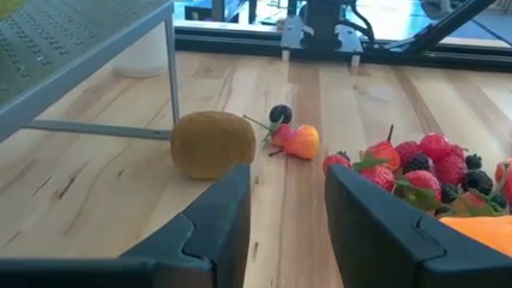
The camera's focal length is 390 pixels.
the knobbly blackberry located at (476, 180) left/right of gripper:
right
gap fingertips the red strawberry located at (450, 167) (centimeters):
27.0
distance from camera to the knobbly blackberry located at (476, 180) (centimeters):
31.8
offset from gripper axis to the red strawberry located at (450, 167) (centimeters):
right by 15.2, down by 10.1
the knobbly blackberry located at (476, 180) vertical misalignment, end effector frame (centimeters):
down by 10.6
